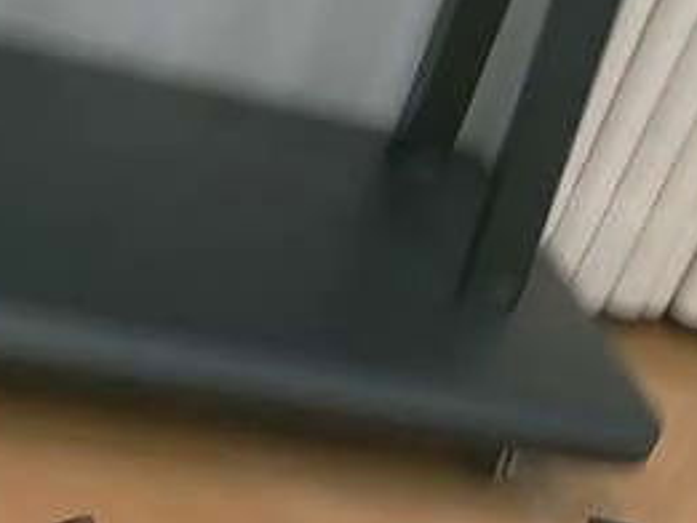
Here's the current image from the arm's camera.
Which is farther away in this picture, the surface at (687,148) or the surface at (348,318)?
The surface at (687,148)
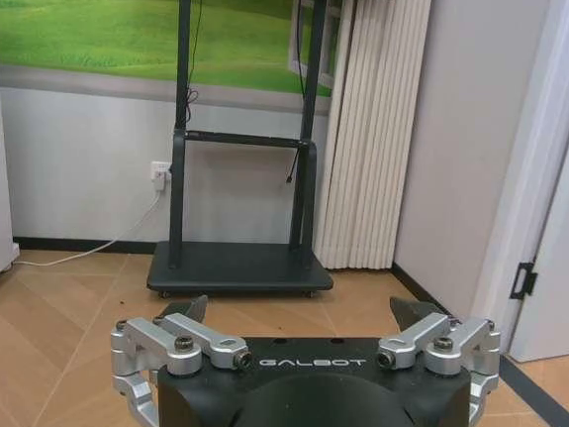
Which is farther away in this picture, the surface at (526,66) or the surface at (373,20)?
The surface at (373,20)
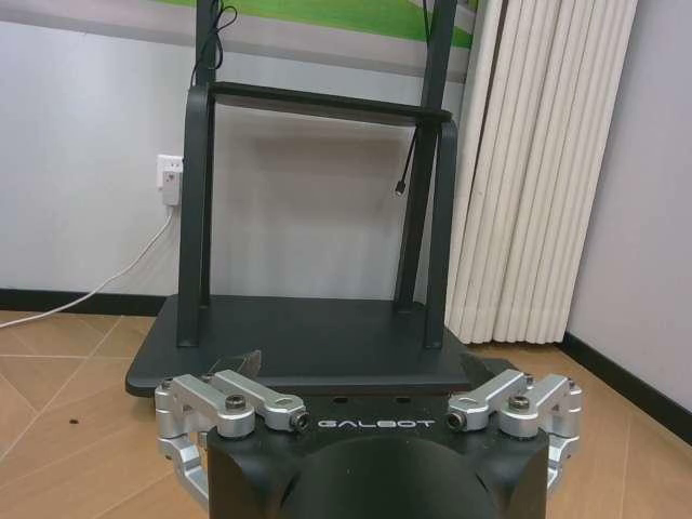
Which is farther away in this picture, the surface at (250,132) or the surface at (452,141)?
The surface at (250,132)
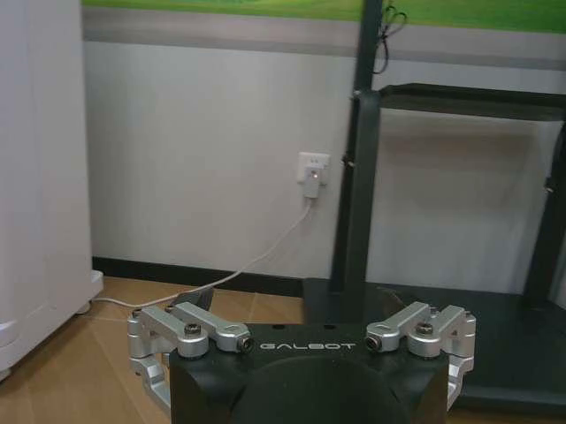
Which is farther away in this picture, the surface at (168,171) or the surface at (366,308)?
The surface at (168,171)
